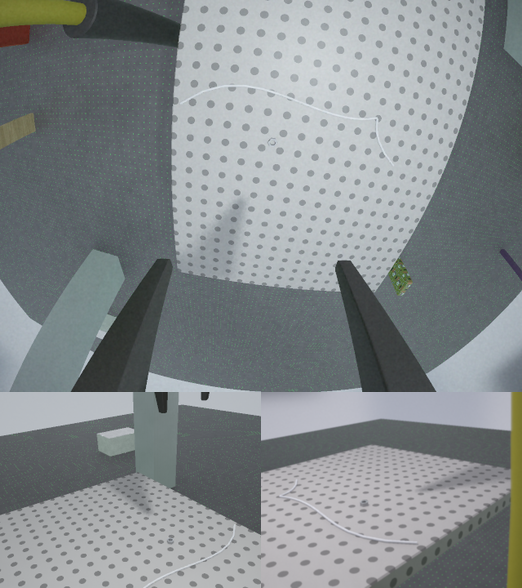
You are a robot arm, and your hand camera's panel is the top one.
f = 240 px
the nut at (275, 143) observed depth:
37 cm.
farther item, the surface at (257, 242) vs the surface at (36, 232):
The surface at (36, 232).
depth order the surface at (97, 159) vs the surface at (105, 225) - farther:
The surface at (105, 225).
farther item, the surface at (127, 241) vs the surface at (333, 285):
The surface at (127, 241).
